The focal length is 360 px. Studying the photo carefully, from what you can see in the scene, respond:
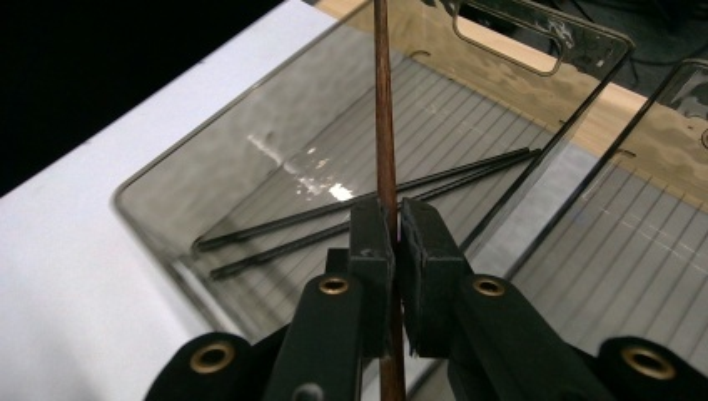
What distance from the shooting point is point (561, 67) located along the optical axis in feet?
0.785

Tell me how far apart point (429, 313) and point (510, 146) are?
0.724 feet

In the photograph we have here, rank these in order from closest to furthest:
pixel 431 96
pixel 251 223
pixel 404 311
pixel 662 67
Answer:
pixel 404 311
pixel 251 223
pixel 431 96
pixel 662 67

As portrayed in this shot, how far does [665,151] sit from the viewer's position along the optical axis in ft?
0.748

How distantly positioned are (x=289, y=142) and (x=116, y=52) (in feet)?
0.932

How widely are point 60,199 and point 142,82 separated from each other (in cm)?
19.5

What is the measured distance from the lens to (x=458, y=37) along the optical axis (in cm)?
28.6

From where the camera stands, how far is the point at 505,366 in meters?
0.051

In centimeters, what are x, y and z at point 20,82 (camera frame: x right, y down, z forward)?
(-33.3, -11.8, 36.2)

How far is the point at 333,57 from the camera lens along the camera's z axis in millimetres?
254

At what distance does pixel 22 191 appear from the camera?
299 mm

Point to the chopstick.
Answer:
(384, 126)

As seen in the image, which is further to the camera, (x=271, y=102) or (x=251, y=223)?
(x=251, y=223)

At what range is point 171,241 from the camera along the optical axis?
229mm

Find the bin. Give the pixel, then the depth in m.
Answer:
[276, 157], 0.270 m

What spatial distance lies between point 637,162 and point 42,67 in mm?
537

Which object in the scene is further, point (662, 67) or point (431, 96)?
point (662, 67)

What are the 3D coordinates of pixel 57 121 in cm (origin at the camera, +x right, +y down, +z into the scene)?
(-31.0, -8.3, 37.7)

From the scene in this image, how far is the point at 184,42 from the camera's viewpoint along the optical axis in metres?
0.449
